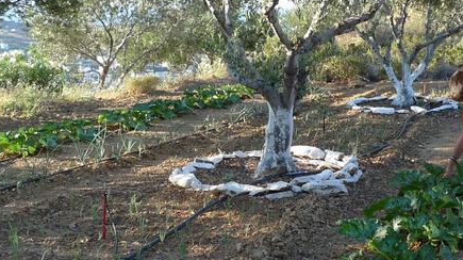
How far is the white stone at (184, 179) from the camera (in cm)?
736.3
